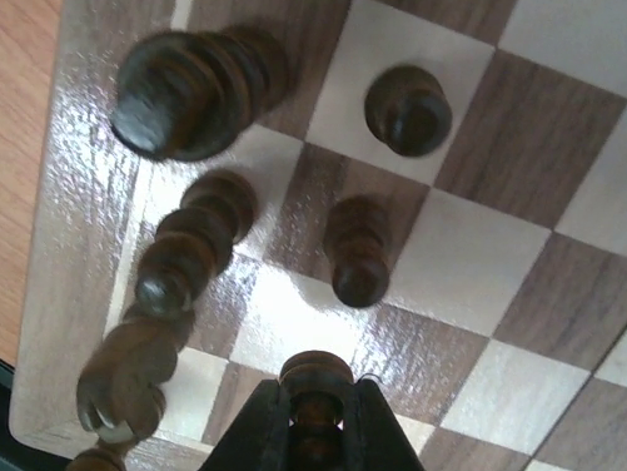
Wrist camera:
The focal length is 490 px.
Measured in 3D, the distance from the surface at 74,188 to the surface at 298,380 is 2.6 inches.
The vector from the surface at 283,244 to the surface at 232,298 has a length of 0.8 inches.
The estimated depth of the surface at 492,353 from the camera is 4.8 inches.
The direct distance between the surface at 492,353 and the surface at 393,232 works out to 1.6 inches.
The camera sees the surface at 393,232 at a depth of 4.4 inches.
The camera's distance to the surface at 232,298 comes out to 4.8 inches.
